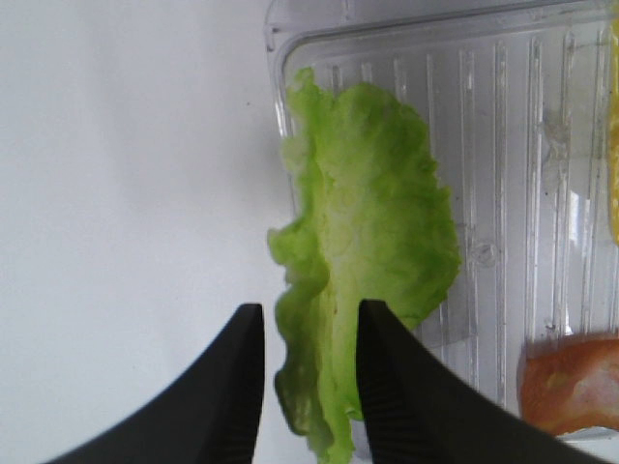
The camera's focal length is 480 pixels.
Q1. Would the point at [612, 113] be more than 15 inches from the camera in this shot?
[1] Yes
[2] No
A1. 2

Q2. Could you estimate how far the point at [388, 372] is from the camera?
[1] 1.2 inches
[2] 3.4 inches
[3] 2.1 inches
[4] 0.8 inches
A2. 2

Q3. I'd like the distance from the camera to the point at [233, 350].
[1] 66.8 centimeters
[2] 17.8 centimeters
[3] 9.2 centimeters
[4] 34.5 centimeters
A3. 3

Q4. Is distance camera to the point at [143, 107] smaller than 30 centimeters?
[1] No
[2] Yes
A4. 2

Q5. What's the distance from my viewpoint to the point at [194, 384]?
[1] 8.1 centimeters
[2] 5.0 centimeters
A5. 1

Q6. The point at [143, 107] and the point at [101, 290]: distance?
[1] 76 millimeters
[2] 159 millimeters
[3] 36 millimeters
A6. 1

